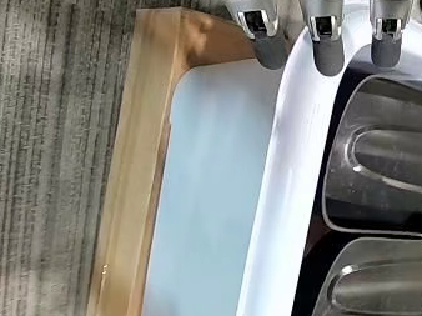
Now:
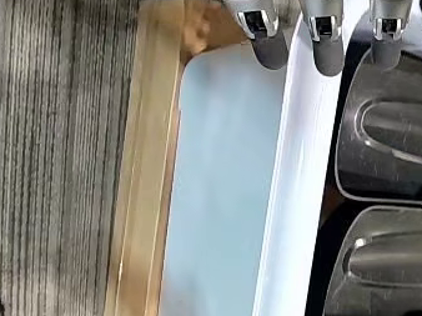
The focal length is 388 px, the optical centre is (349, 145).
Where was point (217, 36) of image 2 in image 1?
[213, 52]
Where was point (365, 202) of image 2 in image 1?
[351, 234]
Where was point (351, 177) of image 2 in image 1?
[339, 206]
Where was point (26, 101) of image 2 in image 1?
[16, 106]
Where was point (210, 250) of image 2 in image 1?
[192, 272]
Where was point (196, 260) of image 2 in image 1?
[178, 280]
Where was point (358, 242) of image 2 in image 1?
[345, 270]
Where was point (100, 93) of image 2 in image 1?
[92, 99]
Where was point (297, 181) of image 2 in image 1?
[279, 222]
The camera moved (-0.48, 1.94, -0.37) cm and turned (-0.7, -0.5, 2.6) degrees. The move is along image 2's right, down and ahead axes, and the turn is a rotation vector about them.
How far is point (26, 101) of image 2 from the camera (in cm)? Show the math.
In image 1: (16, 106)
Lens distortion: small
Without the rotation = (16, 106) rotated by (0.7, 0.5, -2.6) degrees = (20, 116)
Disparity in y = 116 - 101 = 15 px
Pixels from centre = 116 - 145 = -29 px
Depth = (focal length × move down - pixels from centre × move ahead) / disparity = (388 × 1.94 - (-29) × (-0.37)) / 15 = (752.72 - 10.73) / 15 = 741.99 / 15 = 49.5 cm
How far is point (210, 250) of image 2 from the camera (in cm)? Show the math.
In image 1: (192, 272)
Lens distortion: small
Without the rotation = (192, 272) rotated by (0.7, 0.5, -2.6) degrees = (202, 273)
Disparity in y = 273 - 250 = 23 px
Pixels from centre = 273 - 145 = 128 px
Depth = (focal length × move down - pixels from centre × move ahead) / disparity = (388 × 1.94 - 128 × (-0.37)) / 23 = (752.72 - (-47.36)) / 23 = 800.08 / 23 = 34.8 cm
